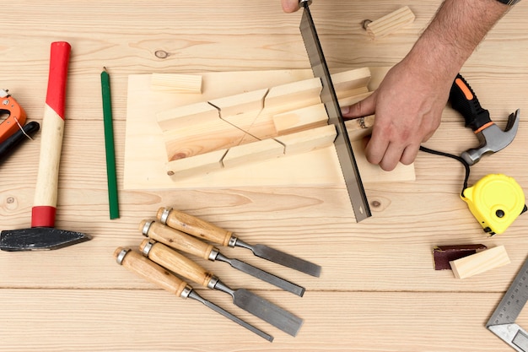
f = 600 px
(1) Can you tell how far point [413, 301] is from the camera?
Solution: Around 850 mm.
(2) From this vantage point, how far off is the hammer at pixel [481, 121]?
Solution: It's about 901 mm away.
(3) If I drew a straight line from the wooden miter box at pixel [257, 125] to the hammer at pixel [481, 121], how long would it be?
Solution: 337 mm or so.
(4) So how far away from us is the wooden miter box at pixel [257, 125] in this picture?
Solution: Close to 887 mm.
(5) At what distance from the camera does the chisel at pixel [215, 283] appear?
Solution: Approximately 824 mm.
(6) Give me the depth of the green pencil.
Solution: Close to 888 mm.
